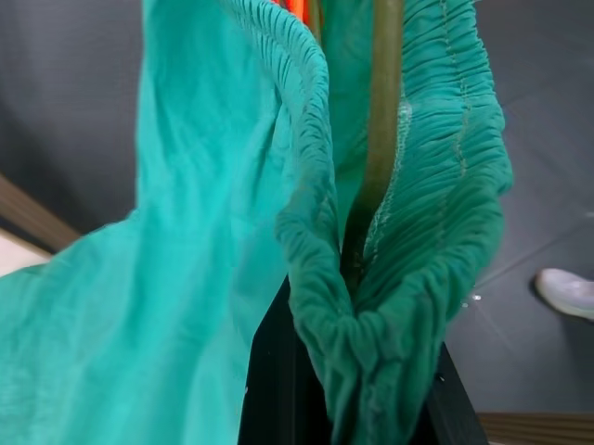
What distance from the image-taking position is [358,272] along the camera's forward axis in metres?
0.078

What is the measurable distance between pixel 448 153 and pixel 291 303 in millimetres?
51

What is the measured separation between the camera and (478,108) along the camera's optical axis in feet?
0.296

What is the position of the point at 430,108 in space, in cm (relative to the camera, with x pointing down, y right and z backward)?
(-2.9, 3.5, -9.4)

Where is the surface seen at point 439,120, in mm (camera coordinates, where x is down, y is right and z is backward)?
(-26, 37, -91)

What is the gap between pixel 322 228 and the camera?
0.067 m

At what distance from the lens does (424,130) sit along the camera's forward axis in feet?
0.299

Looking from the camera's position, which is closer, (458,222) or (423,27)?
(458,222)

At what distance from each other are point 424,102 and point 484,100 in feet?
0.047

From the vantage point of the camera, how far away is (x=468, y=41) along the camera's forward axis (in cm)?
9.6

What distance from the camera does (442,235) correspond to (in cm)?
7.0

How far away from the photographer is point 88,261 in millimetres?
224

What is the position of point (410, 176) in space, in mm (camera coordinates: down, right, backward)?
(-11, 28, -85)

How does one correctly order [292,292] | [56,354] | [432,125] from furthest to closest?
[56,354]
[432,125]
[292,292]

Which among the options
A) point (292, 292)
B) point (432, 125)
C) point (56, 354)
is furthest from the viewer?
point (56, 354)

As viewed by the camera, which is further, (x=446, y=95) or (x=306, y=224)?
(x=446, y=95)

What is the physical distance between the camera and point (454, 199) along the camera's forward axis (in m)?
0.073

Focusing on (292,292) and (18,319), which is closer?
(292,292)

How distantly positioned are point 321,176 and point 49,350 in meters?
0.224

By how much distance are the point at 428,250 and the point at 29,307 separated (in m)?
0.245

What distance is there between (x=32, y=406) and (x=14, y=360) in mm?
29

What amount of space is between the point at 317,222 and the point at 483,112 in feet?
0.179

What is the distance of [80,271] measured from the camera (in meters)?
0.224
